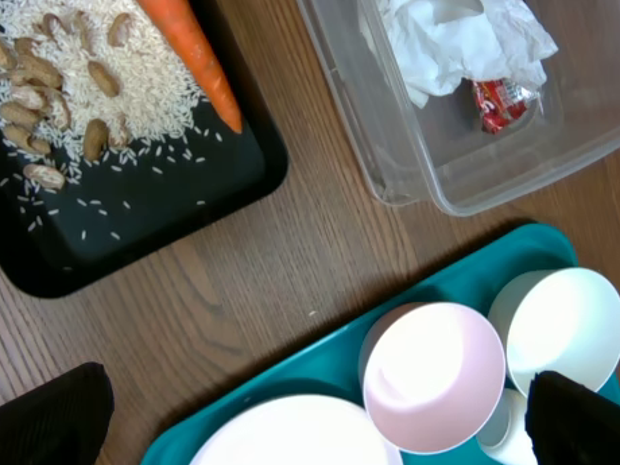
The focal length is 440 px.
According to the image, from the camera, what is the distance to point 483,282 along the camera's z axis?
1.249ft

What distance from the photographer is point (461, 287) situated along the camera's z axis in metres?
0.377

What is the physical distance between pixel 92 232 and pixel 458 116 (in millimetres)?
294

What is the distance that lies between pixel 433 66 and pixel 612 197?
0.239 metres

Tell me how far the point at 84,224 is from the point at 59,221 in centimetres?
1.5

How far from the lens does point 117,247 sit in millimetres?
311

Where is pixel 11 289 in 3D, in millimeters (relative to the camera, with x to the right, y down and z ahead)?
(-202, 38, 298)

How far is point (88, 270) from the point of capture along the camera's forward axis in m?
0.308

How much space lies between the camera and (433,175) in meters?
0.254

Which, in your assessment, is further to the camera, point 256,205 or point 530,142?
point 530,142

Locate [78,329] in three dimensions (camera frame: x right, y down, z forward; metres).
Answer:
(-0.163, 0.069, 0.312)

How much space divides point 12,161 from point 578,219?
18.21 inches

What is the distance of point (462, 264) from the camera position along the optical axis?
0.366m

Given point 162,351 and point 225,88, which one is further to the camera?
point 162,351

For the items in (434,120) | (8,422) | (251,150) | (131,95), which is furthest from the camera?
(434,120)

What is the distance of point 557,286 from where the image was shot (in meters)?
0.370

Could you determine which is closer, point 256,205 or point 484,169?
point 256,205

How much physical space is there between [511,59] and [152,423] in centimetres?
37.6

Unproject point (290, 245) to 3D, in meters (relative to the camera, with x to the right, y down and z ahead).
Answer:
(-0.015, 0.010, 0.341)

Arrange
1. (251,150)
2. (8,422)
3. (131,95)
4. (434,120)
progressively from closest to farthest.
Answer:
(8,422) → (131,95) → (251,150) → (434,120)

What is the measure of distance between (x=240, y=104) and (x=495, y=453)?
0.356m

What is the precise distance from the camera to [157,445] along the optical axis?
32.4 centimetres

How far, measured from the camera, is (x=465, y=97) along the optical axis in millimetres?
356
